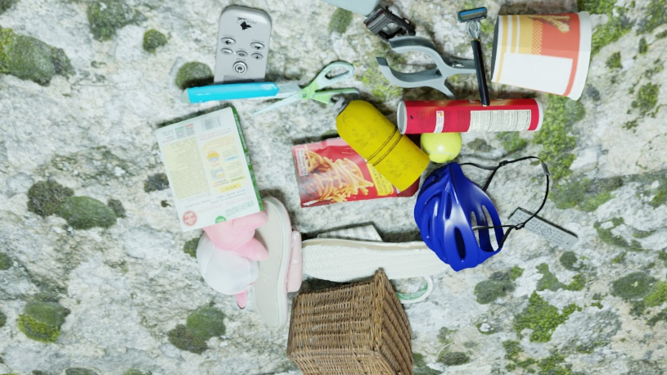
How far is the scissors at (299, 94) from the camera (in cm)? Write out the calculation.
Edges: (253, 112), (352, 75)
Real size parallel to the image plane ≈ 16.2 cm
Size in the image = sqrt((352 - 253)^2 + (112 - 75)^2) = 106 px
Focal length ≈ 750 px
Distance from the camera = focal length * real size / size in the image = 750 * 16.2 / 106 = 114.6 cm
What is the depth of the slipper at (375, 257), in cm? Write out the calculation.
Edges: (302, 259), (449, 266)
Real size parallel to the image plane ≈ 25.8 cm
Size in the image = sqrt((449 - 302)^2 + (266 - 259)^2) = 147 px
Distance from the camera = focal length * real size / size in the image = 750 * 25.8 / 147 = 131.6 cm
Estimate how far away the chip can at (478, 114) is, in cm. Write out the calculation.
Edges: (396, 117), (542, 114)
Real size parallel to the image plane ≈ 22.1 cm
Size in the image = sqrt((542 - 396)^2 + (117 - 114)^2) = 146 px
Distance from the camera = focal length * real size / size in the image = 750 * 22.1 / 146 = 113.5 cm
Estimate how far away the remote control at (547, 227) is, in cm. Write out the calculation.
Edges: (511, 213), (575, 243)
Real size parallel to the image plane ≈ 12.5 cm
Size in the image = sqrt((575 - 511)^2 + (243 - 213)^2) = 71 px
Distance from the camera = focal length * real size / size in the image = 750 * 12.5 / 71 = 132.0 cm
